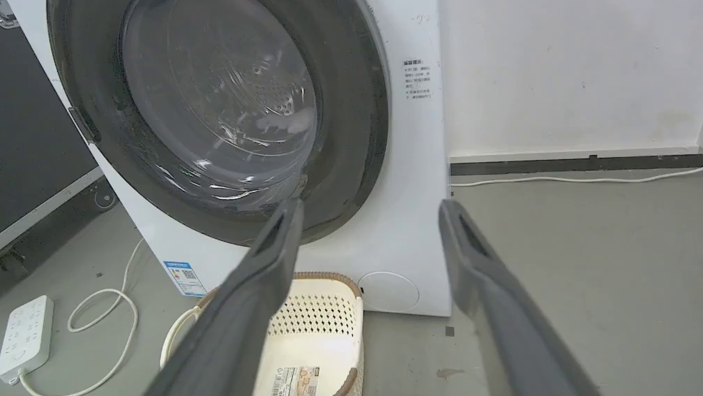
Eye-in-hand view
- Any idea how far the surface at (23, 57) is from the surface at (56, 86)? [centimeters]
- Around 69.7 centimeters.
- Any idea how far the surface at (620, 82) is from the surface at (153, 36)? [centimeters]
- Around 100.5 centimeters.
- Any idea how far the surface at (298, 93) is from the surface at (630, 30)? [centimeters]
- Around 80.6 centimeters.
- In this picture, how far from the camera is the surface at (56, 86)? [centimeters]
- Looks like 53.7 centimeters.
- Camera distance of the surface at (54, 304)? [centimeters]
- Approximately 91.6 centimeters.
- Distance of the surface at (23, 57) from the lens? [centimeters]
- It's 97.2 centimeters away.
